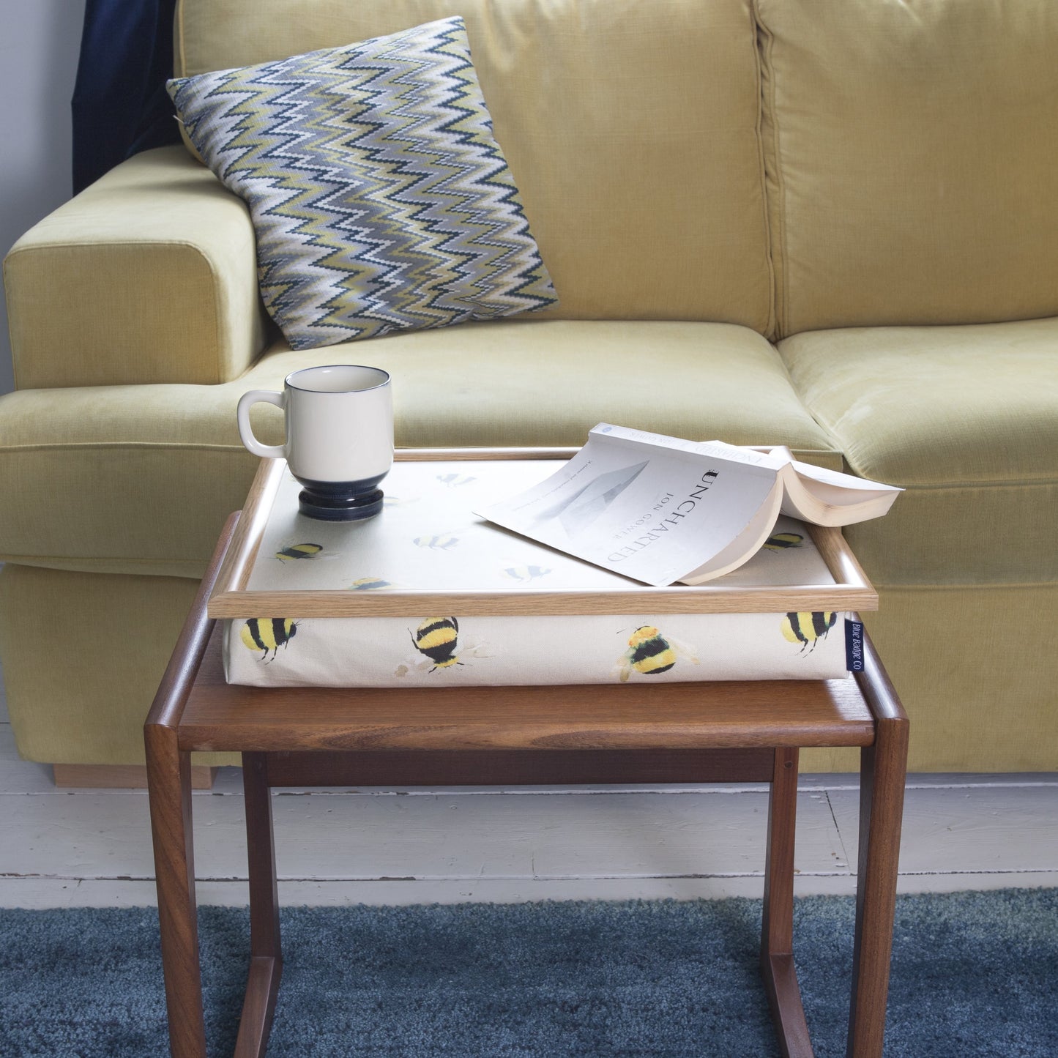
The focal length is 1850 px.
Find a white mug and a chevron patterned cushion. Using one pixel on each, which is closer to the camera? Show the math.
White mug: pixel (332, 437), depth ≈ 128.6 cm
Chevron patterned cushion: pixel (371, 185), depth ≈ 192.6 cm
Compare the depths: 128.6 < 192.6
Closer to the camera: white mug
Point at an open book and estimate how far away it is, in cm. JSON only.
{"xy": [680, 503], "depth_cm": 127.3}
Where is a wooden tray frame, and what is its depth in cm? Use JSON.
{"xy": [520, 602], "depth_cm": 116.6}
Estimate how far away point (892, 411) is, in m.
1.711
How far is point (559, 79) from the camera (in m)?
2.086
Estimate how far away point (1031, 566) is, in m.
1.653
